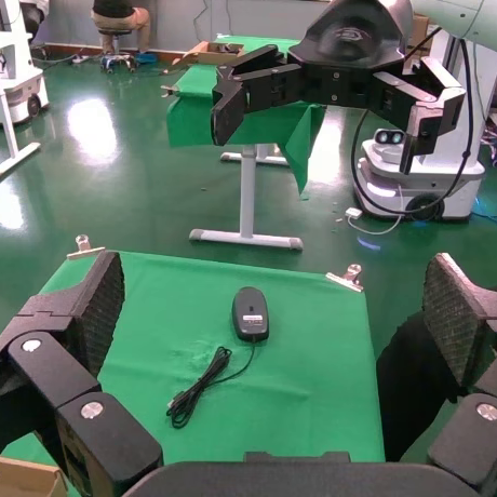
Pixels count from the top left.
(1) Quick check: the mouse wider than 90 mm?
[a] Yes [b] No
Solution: [b] No
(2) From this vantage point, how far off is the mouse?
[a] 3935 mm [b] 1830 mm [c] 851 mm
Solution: [c] 851 mm
